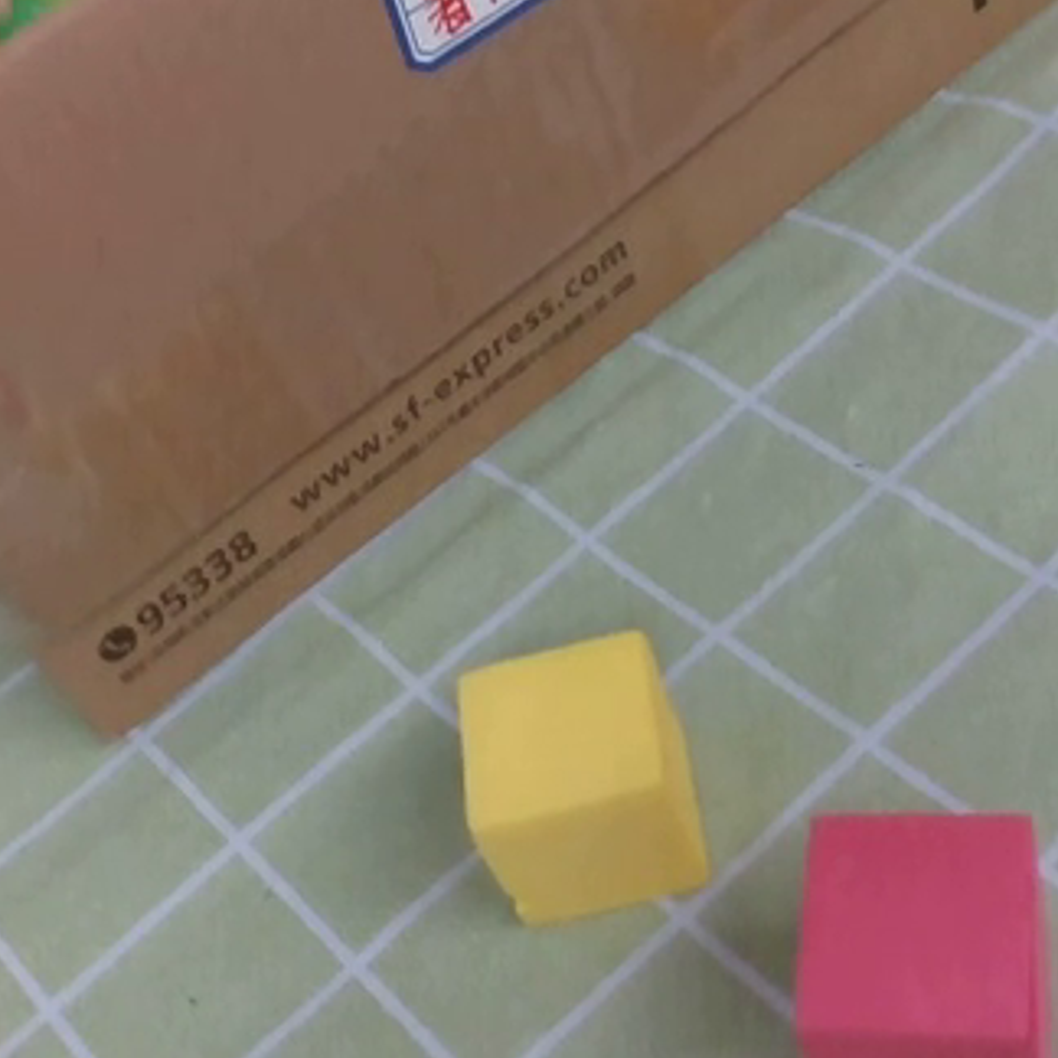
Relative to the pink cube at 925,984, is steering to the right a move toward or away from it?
toward
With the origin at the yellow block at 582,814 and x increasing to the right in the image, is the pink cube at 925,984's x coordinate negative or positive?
positive
